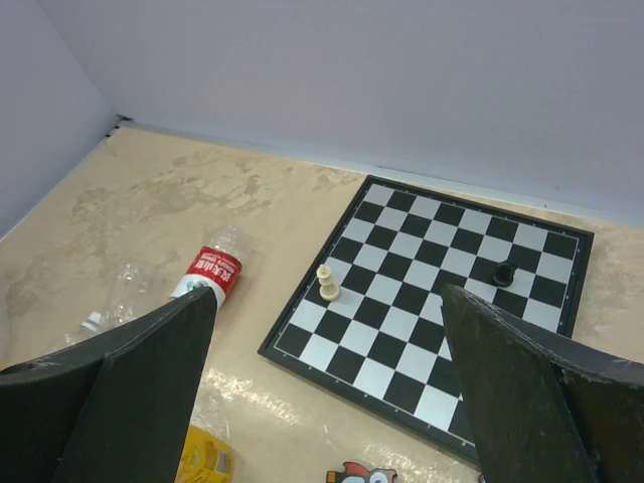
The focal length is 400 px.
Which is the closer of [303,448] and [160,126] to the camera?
[303,448]

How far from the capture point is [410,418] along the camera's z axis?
407 millimetres

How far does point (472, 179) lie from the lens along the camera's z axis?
0.608 m

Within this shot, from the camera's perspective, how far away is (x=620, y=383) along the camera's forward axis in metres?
0.060

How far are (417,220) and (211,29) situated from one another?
41.7 centimetres

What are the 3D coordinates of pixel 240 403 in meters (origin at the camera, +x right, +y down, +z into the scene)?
(-0.105, 0.184, 0.466)

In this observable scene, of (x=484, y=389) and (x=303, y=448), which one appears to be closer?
(x=484, y=389)

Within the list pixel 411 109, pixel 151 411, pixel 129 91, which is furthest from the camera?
pixel 129 91

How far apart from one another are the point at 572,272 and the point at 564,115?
0.188 m

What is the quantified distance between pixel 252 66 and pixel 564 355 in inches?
25.06

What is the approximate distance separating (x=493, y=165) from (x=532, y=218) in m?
0.100

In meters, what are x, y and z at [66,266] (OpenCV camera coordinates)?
(-0.430, 0.030, 0.641)

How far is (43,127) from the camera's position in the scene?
2.543 ft

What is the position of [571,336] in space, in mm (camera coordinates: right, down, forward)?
(263, 97, 427)

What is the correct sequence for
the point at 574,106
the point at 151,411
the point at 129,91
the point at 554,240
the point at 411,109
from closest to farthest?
the point at 151,411 → the point at 574,106 → the point at 554,240 → the point at 411,109 → the point at 129,91

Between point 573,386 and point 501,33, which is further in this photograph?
point 501,33

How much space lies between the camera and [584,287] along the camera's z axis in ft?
1.561

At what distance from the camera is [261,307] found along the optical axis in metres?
0.535

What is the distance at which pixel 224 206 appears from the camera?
0.659 meters

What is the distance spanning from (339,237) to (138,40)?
0.498 m

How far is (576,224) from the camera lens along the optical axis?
0.530 meters

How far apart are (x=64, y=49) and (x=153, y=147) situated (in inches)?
10.04

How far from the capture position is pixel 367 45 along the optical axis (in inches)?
19.84
